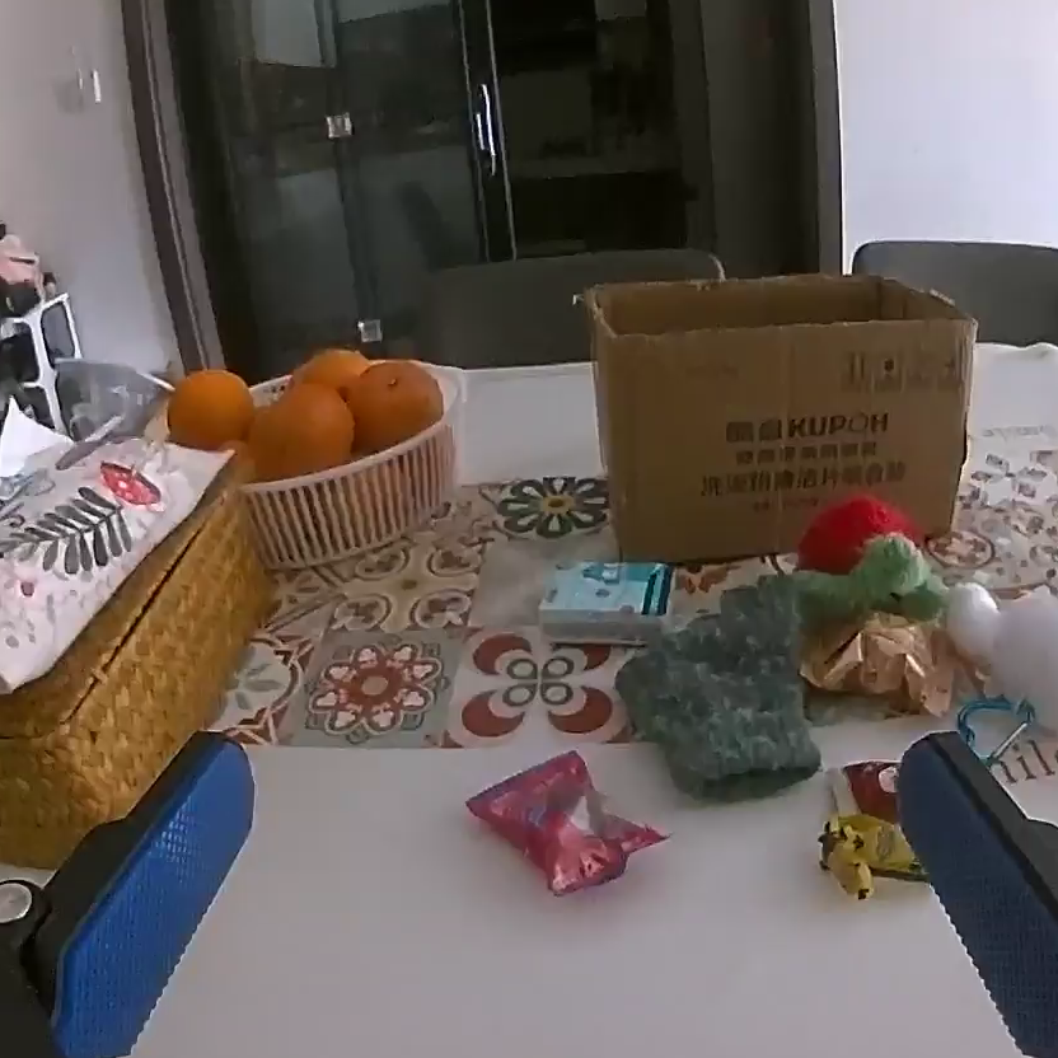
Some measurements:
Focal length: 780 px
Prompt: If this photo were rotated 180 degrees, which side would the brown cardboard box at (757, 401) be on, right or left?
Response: left

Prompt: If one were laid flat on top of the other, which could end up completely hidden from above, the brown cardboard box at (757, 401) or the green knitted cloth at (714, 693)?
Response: the green knitted cloth

